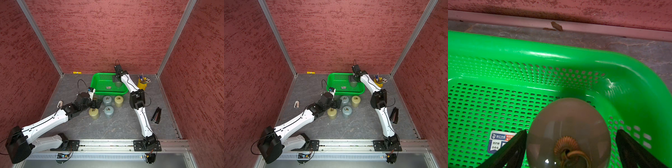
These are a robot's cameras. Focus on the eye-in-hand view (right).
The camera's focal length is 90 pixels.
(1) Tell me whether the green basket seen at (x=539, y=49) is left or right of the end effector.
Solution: left
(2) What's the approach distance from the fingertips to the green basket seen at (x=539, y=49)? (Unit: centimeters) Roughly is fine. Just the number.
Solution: 3
